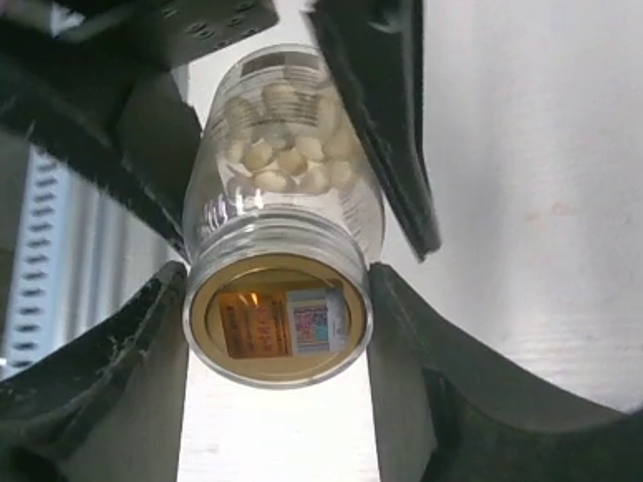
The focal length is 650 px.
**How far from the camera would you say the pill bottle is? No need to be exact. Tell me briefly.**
132mm.

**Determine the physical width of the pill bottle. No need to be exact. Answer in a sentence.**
My estimate is 47mm.

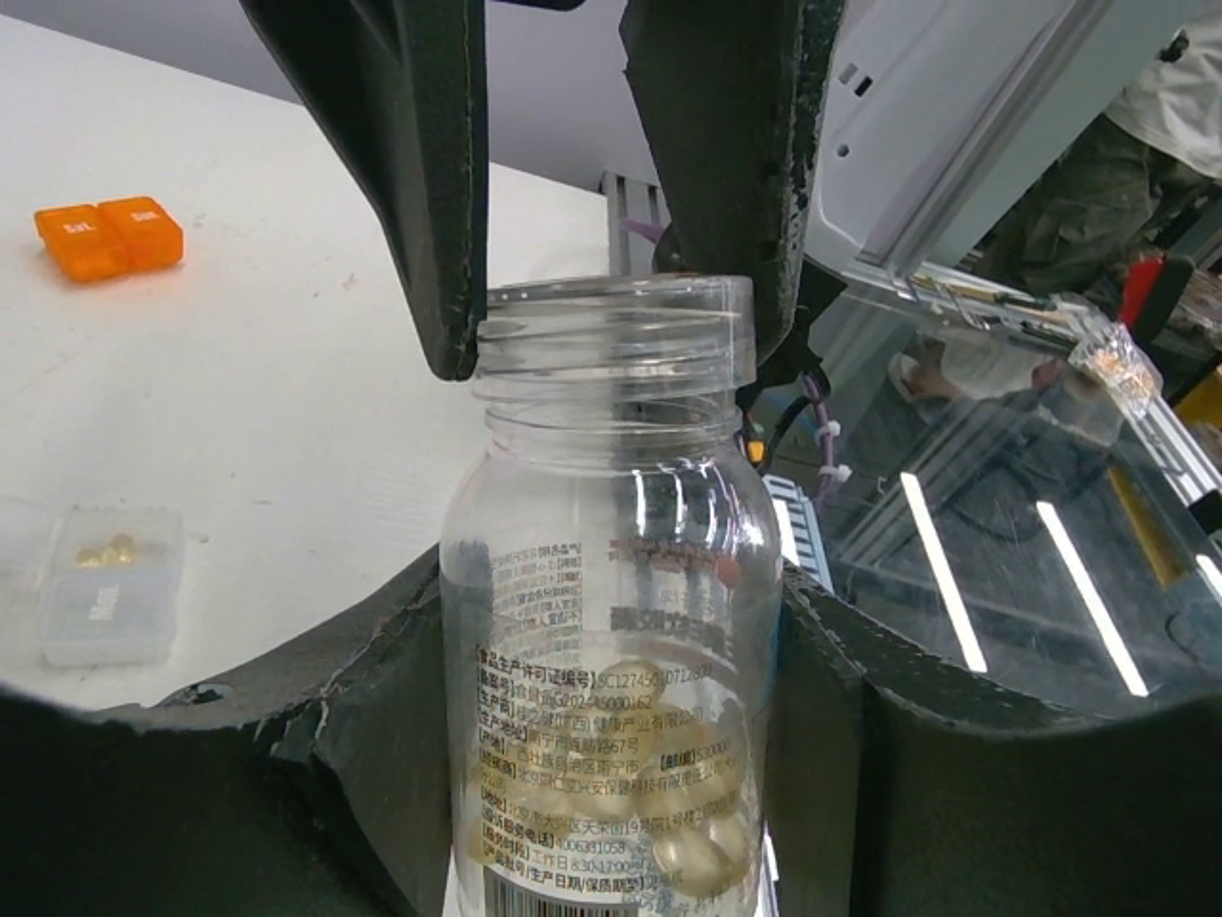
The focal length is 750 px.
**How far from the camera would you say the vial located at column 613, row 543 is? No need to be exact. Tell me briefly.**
95mm.

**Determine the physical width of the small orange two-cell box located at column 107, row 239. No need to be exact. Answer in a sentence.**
My estimate is 38mm.

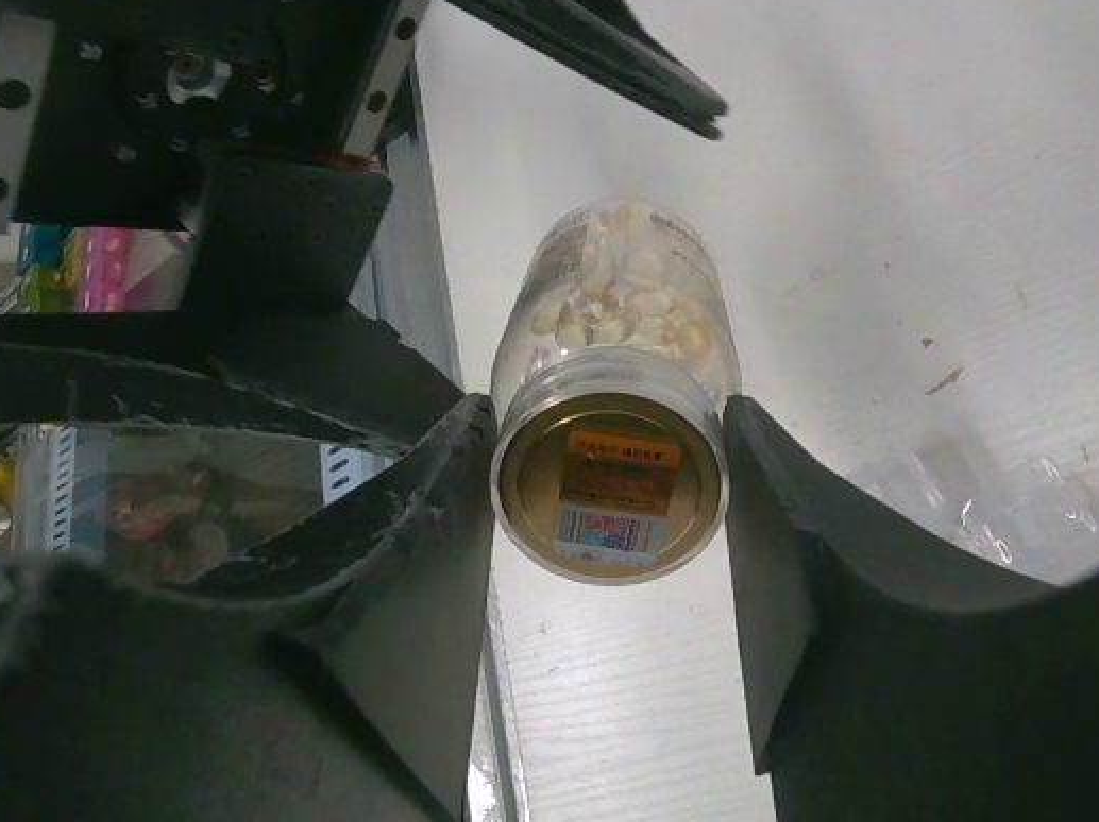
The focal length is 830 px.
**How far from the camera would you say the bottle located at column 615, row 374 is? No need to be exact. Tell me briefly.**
132mm.

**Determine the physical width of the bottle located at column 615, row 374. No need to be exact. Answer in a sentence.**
My estimate is 45mm.

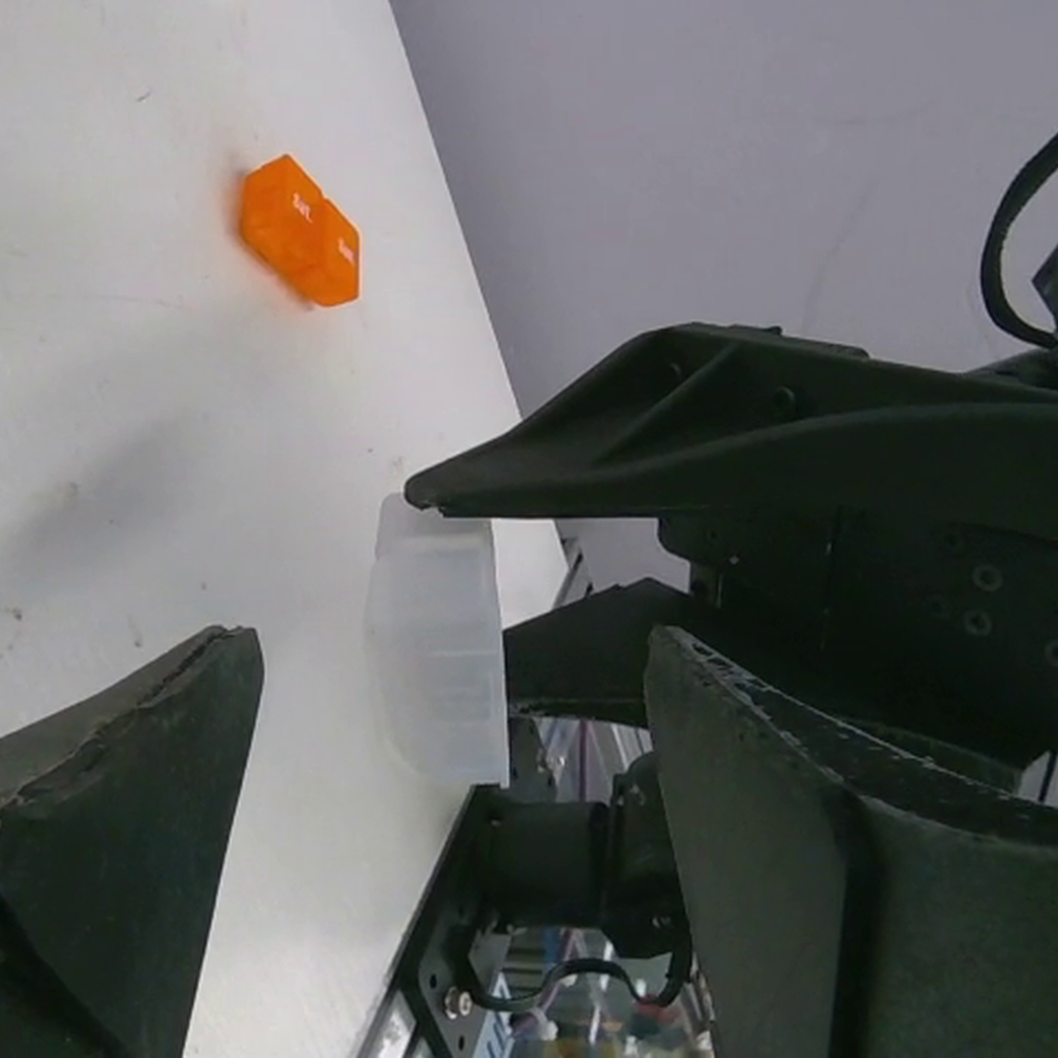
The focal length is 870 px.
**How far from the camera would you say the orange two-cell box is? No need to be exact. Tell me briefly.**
350mm.

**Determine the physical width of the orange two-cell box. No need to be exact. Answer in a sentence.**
My estimate is 37mm.

